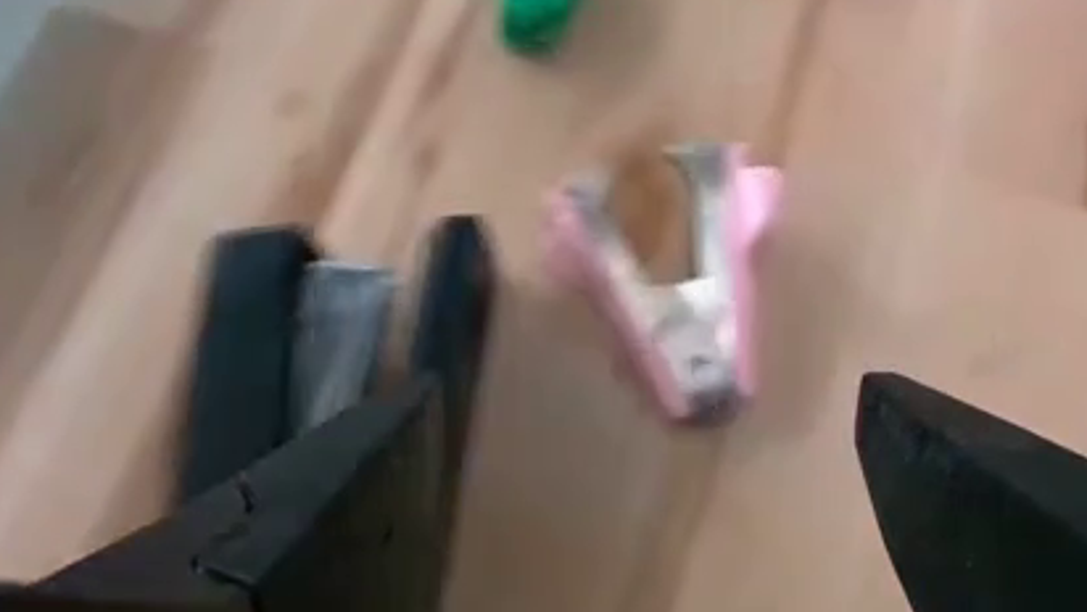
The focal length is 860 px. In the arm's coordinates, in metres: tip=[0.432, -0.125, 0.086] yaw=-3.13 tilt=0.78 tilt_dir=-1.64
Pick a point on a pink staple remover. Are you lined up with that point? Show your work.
Pink staple remover: at (687, 320)
Spot straight below the gripper: (595, 517)
Gap right in the image: about 0.017 m
Gap up in the image: about 0.038 m
Image right, in the arm's axes = (cos(yaw), sin(yaw)) = (cos(-3.13), sin(-3.13)) = (-1.000, -0.012)
Image up, in the arm's axes = (-sin(yaw), cos(yaw)) = (0.012, -1.000)
Move = gap right * image right + gap up * image up = 0.017 * (-1.000, -0.012) + 0.038 * (0.012, -1.000) = (-0.017, -0.038) m
New position = tip + move = (0.432, -0.125) + (-0.017, -0.038) = (0.415, -0.163) m
Distance to move = sqrt((-0.017)^2 + (-0.038)^2) = 0.042 m
Lined up (within 0.02 m)? 0.042 >= 0.02, so no
